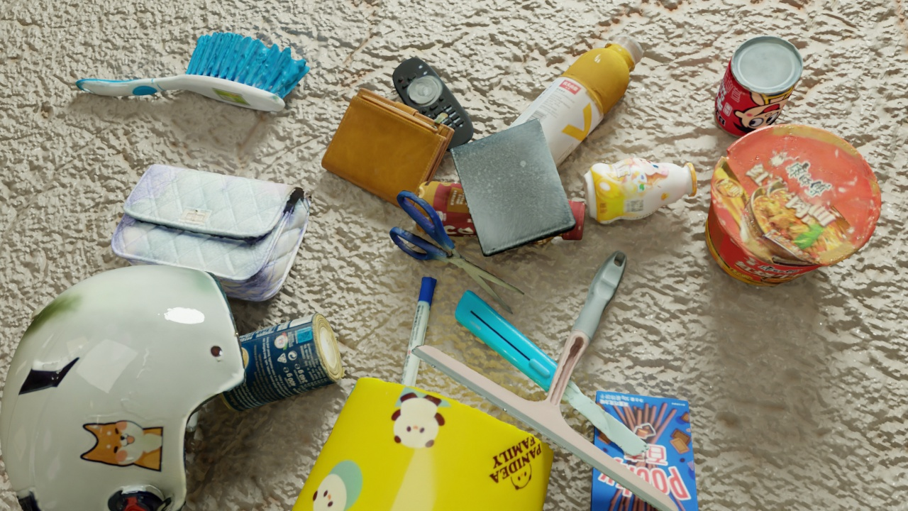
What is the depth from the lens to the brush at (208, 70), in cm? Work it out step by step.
Edge pixels: (76, 83), (285, 104)
Physical span parallel to the image plane ≈ 26.6 cm
Span in pixels = √((285 - 76)² + (104 - 83)²) = 210 px
Focal length ≈ 650 px
Depth = focal length · physical span / span in pixels = 650 · 26.6 / 210 = 82.3 cm
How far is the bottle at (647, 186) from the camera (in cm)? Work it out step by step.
Edge pixels: (586, 198), (697, 179)
Physical span parallel to the image plane ≈ 11.5 cm
Span in pixels = √((697 - 586)² + (198 - 179)²) = 113 px
Depth = focal length · physical span / span in pixels = 650 · 11.5 / 113 = 66.2 cm
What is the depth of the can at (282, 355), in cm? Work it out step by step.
Edge pixels: (221, 395), (341, 358)
Physical span parallel to the image plane ≈ 12.8 cm
Span in pixels = √((341 - 221)² + (395 - 358)²) = 126 px
Depth = focal length · physical span / span in pixels = 650 · 12.8 / 126 = 66.0 cm
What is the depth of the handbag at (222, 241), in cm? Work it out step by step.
Edge pixels: (128, 196), (297, 252)
Physical span parallel to the image plane ≈ 19.9 cm
Span in pixels = √((297 - 128)² + (252 - 196)²) = 178 px
Depth = focal length · physical span / span in pixels = 650 · 19.9 / 178 = 72.7 cm
